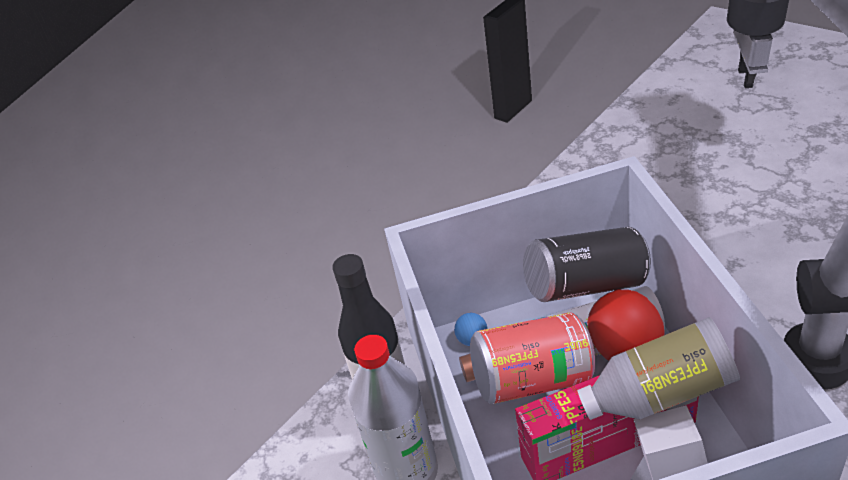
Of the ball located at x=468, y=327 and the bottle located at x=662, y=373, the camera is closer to the bottle.
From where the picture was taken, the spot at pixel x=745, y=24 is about 41.9in away.
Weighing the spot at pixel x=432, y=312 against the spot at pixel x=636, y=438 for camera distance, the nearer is the spot at pixel x=636, y=438.
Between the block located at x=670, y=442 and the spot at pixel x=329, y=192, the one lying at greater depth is the spot at pixel x=329, y=192.
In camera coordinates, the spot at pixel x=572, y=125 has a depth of 95.9in.
